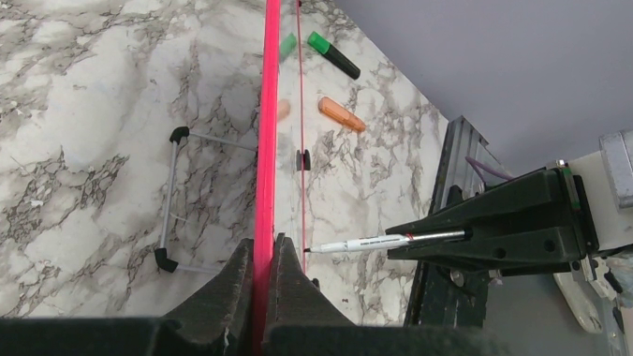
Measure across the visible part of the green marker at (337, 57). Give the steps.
Actual span ≈ 10.4 cm
Endpoints: (310, 36), (359, 75)
Span in pixels = √((359 − 310)² + (75 − 36)²) = 63 px
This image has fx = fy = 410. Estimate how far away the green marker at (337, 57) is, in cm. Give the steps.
Depth = focal length × actual span / span in pixels = 410 × 10.4 / 63 = 67.7 cm
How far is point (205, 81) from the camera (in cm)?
48.3
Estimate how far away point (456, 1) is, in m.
0.708
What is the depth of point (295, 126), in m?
0.543
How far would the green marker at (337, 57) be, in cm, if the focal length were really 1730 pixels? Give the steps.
Depth = focal length × actual span / span in pixels = 1730 × 10.4 / 63 = 285.6 cm
